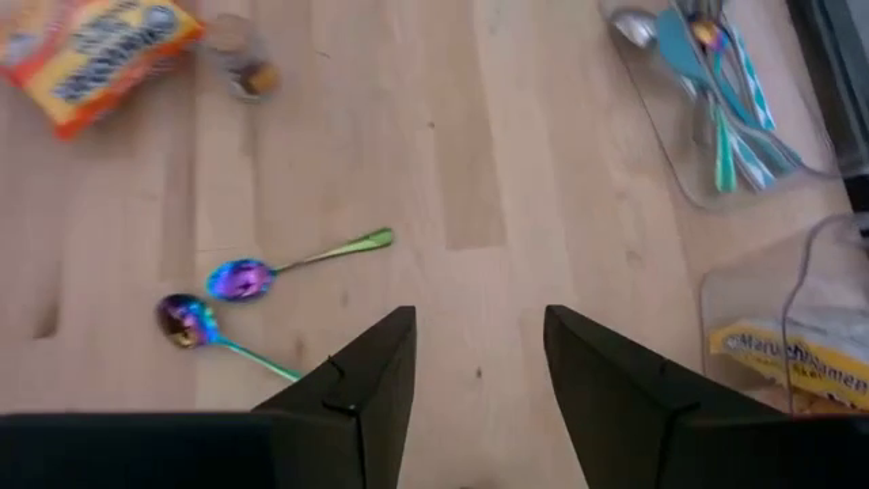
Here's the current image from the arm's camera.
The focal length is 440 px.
<question>If we only count the gripper's forward direction, how far is the packet at column 94, row 49 from the fingertips?
[A] 157 millimeters
[B] 232 millimeters</question>
<answer>B</answer>
<question>Gripper needs to face the packet at column 94, row 49. What's the shift across and up/down?
[A] left by 247 millimeters / up by 78 millimeters
[B] right by 247 millimeters / up by 78 millimeters
[C] left by 247 millimeters / down by 78 millimeters
[D] right by 247 millimeters / down by 78 millimeters</question>
<answer>A</answer>
